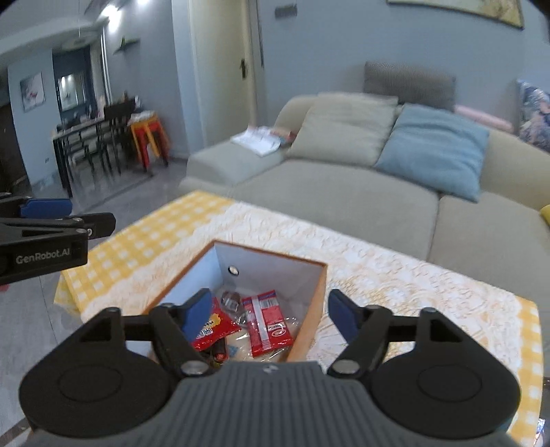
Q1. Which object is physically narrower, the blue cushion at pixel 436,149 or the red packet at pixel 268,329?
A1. red packet

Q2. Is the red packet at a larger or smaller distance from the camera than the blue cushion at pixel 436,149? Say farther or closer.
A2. closer

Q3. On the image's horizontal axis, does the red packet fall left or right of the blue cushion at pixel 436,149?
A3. left

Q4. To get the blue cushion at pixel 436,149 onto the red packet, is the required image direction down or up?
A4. down

